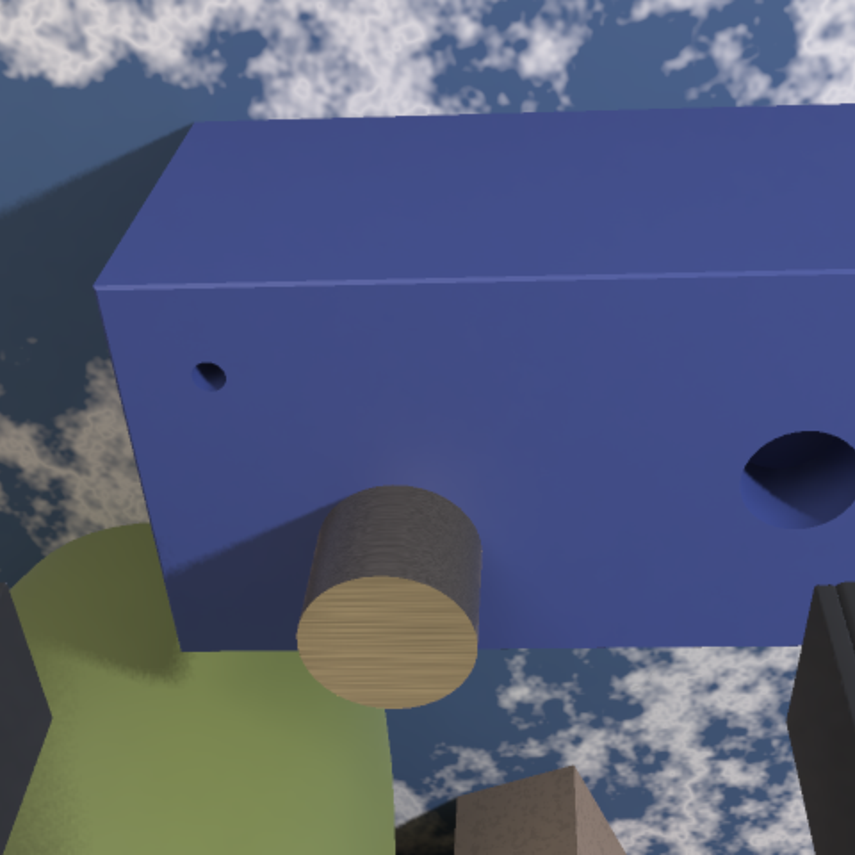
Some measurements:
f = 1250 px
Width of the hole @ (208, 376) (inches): 0.2
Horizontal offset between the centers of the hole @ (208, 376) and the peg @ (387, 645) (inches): 1.6
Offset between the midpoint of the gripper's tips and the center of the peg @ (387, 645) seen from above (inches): 1.6
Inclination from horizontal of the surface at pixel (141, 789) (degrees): 89
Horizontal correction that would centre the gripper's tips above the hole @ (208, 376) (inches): 1.4
